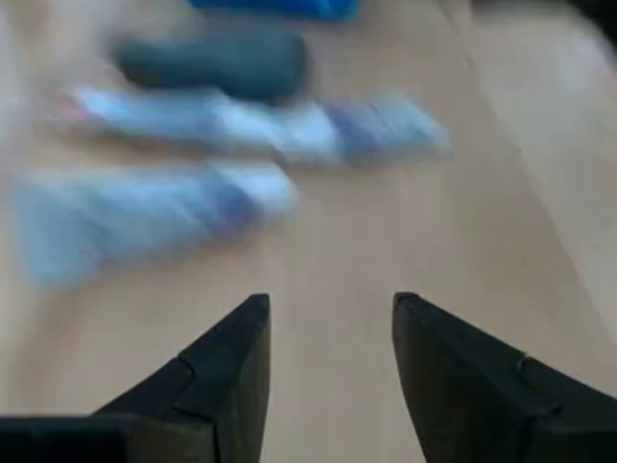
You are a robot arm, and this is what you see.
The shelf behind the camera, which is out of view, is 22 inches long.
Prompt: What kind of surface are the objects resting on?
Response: A light brown, wood-like surface

Prompt: Let me check the distance from the tubes at (x=155, y=200) to the spot at (x=217, y=58). Give it in cm. Use a full sentence.
Response: The Euclidean distance from the tubes at (x=155, y=200) to the spot at (x=217, y=58) measures 11.1 cm.

Prompt: Is point (x=24, y=50) more distant from the camera than 70 cm? Write 1 for yes and 0 for no.
Response: 0

Prompt: From where this photo was taken, how far away is the spot at (x=217, y=58)? Give it in cm. Use a full sentence.
Response: The distance between the camera and the spot at (x=217, y=58) comes out to 25.1 cm.

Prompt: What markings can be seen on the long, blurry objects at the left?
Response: They have blurry patches of white and dark blue on a lighter blue.

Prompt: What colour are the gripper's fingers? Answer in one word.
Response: Black

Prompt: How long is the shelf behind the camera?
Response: 22 inches

Prompt: What's the depth to the tubes at (x=155, y=200)? Give it in cm. Use a full sentence.
Response: Measured from the camera, the tubes at (x=155, y=200) are 17.0 cm away.

